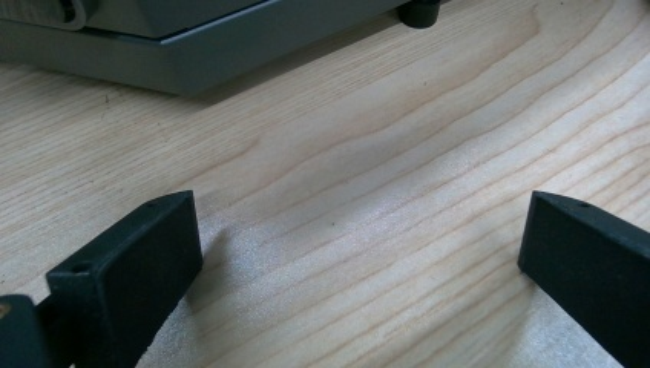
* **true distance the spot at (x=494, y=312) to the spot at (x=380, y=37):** 5 in
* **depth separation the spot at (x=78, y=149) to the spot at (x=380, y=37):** 1 in
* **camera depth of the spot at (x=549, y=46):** 6 in
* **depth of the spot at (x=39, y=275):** 4 in
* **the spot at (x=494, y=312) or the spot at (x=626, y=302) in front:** the spot at (x=626, y=302)
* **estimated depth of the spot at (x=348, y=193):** 5 in
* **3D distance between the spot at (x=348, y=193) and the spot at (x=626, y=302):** 3 in
